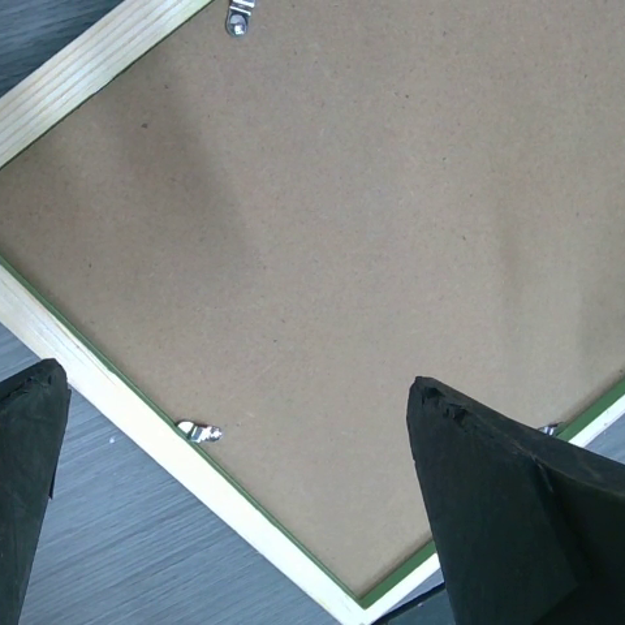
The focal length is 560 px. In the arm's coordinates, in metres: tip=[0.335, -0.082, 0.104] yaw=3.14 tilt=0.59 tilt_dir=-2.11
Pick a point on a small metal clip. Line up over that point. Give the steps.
Small metal clip: pixel (199, 432)
Spot straight below the gripper: (169, 282)
Gap right in the image ≈ 0.010 m
Gap up in the image ≈ -0.074 m
Image right, in the arm's axes = (cos(yaw), sin(yaw)) = (cos(3.14), sin(3.14)) = (-1.000, 0.002)
Image up, in the arm's axes = (-sin(yaw), cos(yaw)) = (-0.002, -1.000)
Move = gap right × image right + gap up × image up = 0.010 × (-1.000, 0.002) + (-0.074) × (-0.002, -1.000) = (-0.010, 0.074) m
New position = tip + move = (0.335, -0.082) + (-0.010, 0.074) = (0.325, -0.008) m
Length of the move = √((-0.010)² + 0.074²) = 0.075 m
Already lined up (within 0.02 m)? 0.075 ≥ 0.02, so no
